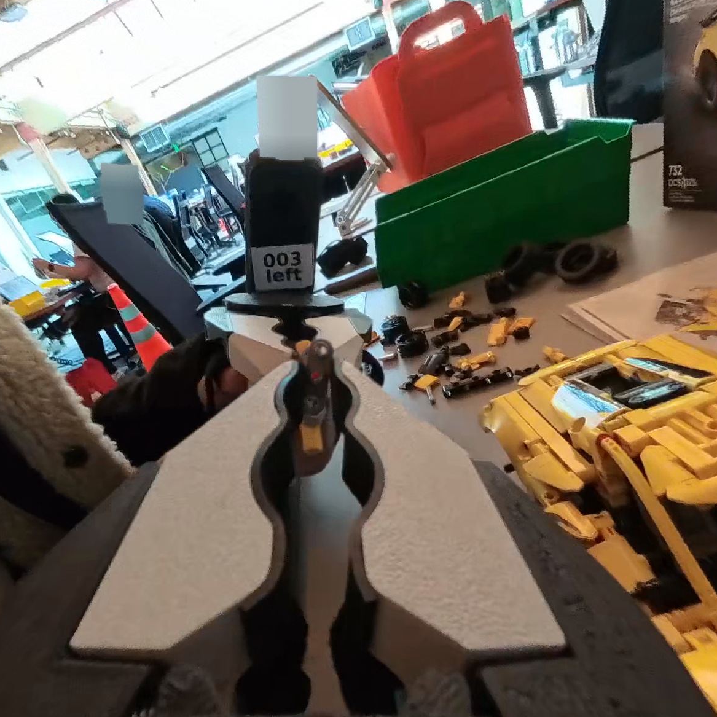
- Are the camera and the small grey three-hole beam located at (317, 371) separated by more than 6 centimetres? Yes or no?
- Yes
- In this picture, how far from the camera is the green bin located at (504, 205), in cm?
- ~59.2 centimetres
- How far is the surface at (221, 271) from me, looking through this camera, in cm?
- ~157.1 centimetres
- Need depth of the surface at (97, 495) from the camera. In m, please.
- ~0.286 metres
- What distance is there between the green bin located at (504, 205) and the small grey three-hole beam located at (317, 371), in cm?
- ~51.1 centimetres
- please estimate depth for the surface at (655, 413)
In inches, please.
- ~8.3 inches
